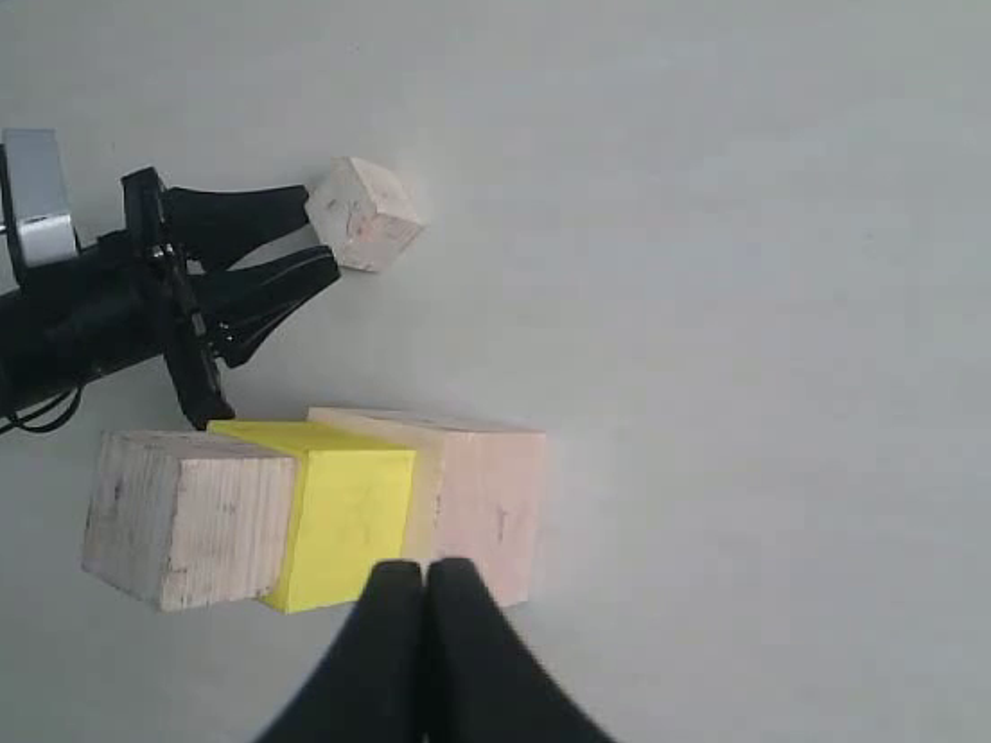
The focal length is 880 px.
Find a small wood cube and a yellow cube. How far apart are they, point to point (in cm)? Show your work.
Small wood cube: at (187, 526), depth ≈ 29.6 cm
Yellow cube: at (354, 478), depth ≈ 35.1 cm
Difference in the image plane ≈ 5.3 cm
Depth difference = 35.1 − 29.6 = 5.5 cm
Straight-line distance = √(difference in the image plane² + depth difference²) = √(5.3² + 5.5²) = 7.6 cm
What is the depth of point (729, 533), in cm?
36.9
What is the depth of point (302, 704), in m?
0.082
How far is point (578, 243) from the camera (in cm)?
42.1
